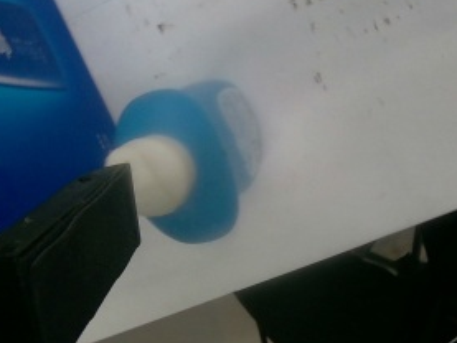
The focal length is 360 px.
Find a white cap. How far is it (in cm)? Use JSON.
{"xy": [159, 157], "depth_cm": 14.5}
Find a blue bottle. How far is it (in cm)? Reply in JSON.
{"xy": [187, 140], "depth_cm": 15.8}
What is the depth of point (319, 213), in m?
0.342
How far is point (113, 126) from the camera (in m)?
0.329
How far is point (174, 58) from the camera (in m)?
0.320
